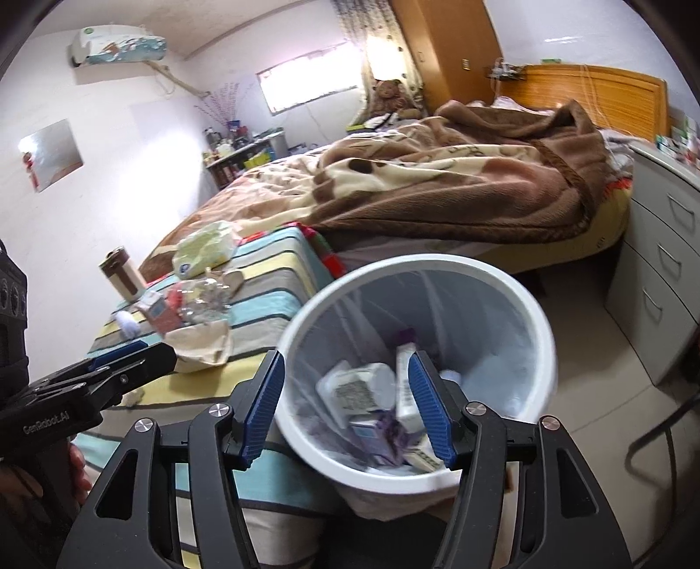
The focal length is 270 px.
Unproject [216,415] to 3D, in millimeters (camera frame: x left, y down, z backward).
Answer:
(40, 40, -72)

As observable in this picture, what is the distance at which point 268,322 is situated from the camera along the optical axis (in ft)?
0.967

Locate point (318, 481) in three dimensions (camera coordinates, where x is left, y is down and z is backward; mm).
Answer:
(21, 167, -191)

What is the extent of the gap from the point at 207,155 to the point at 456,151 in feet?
7.741

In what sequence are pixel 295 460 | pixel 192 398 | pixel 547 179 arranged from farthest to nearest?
pixel 547 179, pixel 192 398, pixel 295 460

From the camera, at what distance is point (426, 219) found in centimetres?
50.0

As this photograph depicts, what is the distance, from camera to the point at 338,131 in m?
2.372

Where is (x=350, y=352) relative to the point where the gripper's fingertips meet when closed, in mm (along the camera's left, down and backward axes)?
(-7, 37, -184)

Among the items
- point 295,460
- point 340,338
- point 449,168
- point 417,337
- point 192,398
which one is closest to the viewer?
point 295,460

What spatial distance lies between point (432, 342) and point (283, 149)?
258.2cm

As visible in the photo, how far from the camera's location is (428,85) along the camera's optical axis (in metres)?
1.737

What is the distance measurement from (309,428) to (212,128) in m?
3.028

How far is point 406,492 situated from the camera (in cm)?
12.0

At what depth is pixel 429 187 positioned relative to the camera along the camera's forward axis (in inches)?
23.24

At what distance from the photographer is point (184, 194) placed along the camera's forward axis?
72.91 inches

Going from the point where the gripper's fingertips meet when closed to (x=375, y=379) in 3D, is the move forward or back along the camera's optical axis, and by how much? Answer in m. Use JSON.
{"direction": "forward", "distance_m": 0.121}

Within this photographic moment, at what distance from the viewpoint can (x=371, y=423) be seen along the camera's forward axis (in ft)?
0.787

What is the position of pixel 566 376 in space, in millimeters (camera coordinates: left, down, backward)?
(-623, 242, -529)

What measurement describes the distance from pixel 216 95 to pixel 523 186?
296.2cm

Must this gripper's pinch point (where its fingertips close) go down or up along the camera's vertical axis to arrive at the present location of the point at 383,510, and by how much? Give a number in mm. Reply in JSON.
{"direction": "down", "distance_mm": 122}

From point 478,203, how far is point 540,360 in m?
0.415

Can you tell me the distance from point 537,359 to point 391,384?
0.149 meters

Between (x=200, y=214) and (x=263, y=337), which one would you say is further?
(x=200, y=214)

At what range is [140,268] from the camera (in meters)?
0.750

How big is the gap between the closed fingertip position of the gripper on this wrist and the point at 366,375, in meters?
0.130

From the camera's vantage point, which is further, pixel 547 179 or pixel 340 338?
pixel 547 179

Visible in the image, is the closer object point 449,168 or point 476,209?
point 476,209
